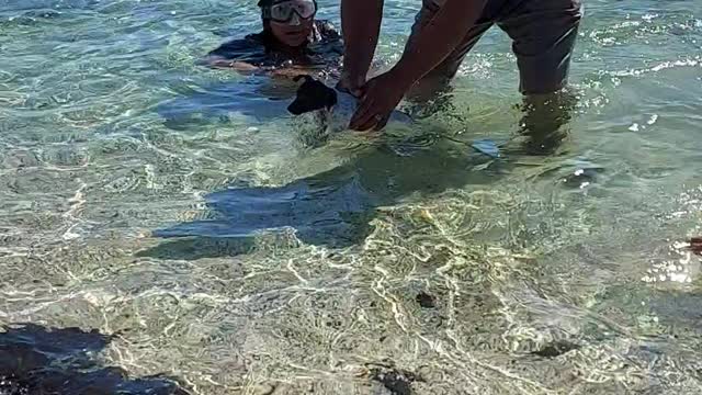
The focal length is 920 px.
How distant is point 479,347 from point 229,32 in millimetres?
6276

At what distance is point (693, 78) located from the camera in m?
6.51

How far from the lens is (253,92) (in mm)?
7039

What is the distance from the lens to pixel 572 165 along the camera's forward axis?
518cm

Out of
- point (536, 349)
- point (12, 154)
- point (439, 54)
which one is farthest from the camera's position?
point (12, 154)

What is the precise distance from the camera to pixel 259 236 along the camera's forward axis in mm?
4445

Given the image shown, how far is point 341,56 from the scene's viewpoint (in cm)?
755

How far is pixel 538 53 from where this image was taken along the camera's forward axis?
5438 millimetres

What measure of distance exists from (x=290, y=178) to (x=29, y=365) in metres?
2.16

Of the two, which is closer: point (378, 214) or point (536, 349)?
point (536, 349)

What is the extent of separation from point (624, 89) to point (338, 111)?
2292 millimetres

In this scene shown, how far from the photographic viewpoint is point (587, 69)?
6.97 metres

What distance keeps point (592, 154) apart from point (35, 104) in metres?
3.96

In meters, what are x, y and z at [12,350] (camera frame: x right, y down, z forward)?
(-1.28, 0.58, 3.47)

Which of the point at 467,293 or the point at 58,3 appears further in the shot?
the point at 58,3

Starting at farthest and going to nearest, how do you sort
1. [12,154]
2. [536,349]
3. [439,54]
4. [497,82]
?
[497,82]
[12,154]
[439,54]
[536,349]

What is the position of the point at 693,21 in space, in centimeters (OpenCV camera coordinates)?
(293, -150, 784)

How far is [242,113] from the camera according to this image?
6.50 m

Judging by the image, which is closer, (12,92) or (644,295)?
(644,295)

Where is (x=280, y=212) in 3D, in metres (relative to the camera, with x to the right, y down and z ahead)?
(-0.37, 0.08, 4.75)

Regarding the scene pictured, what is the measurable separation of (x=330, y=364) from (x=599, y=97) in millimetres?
3614

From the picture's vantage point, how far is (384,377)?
3314 mm

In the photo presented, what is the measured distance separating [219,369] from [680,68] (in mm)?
4698
